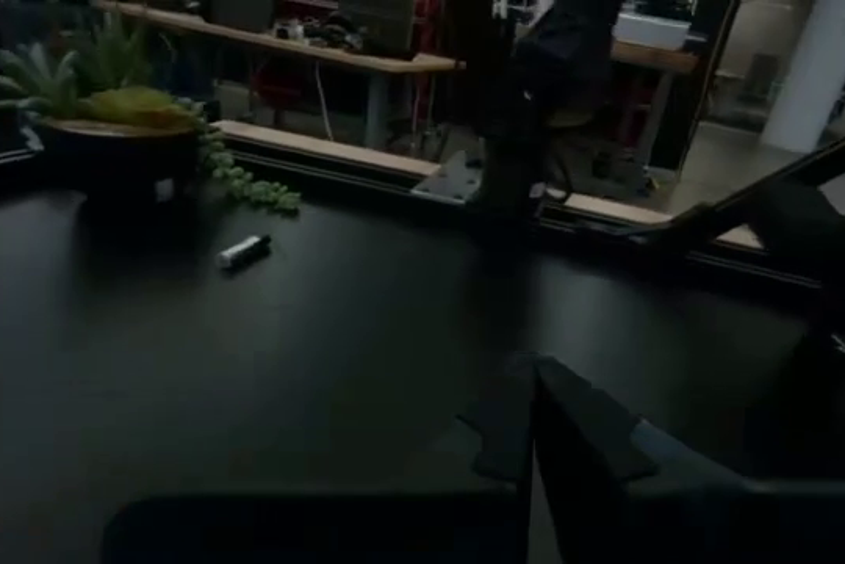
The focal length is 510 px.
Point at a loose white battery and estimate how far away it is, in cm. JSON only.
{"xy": [244, 249], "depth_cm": 33.6}
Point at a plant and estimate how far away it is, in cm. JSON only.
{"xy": [111, 126], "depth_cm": 34.5}
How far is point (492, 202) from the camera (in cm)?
43.7
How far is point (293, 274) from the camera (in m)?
0.33
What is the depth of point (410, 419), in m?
0.23
